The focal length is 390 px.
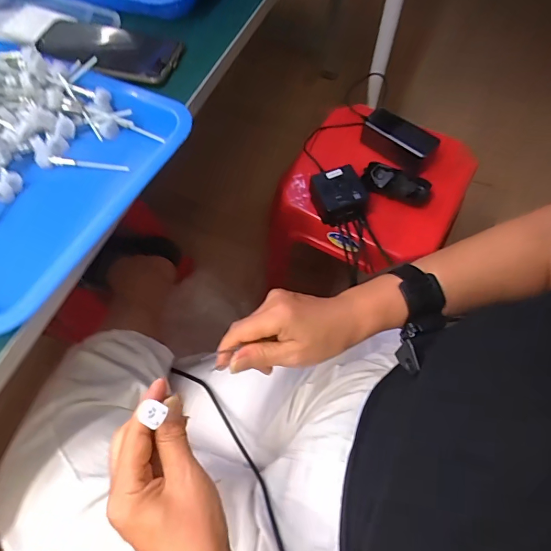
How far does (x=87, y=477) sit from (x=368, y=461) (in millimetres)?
247

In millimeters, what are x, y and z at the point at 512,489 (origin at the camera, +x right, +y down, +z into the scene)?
(132, 120, 220)

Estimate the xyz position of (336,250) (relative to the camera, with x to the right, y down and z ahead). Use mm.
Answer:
(107, -44, 692)

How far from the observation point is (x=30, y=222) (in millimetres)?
361

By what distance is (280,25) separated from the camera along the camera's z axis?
103.8 cm

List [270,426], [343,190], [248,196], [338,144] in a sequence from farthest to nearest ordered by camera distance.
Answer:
1. [248,196]
2. [338,144]
3. [343,190]
4. [270,426]

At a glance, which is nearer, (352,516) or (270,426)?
(352,516)

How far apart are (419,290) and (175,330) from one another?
66.7 centimetres

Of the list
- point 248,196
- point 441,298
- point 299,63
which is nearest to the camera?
point 441,298

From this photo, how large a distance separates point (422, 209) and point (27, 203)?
0.553m

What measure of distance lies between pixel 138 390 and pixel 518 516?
362 millimetres

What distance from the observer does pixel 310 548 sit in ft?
1.105

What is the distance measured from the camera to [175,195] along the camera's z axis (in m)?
1.006

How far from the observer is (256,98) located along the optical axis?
50.86 inches

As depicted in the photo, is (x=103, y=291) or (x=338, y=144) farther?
(x=338, y=144)

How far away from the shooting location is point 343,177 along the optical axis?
62.5 cm

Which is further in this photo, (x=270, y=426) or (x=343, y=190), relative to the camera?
(x=343, y=190)

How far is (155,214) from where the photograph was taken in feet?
3.387

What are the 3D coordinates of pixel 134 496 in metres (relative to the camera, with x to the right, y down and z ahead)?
(-0.088, 0.138, 0.246)

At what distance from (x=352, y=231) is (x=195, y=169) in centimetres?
48.3

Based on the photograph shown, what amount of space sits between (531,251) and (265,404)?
0.315m

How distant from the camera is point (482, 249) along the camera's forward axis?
36.7 cm

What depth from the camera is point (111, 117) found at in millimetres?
391
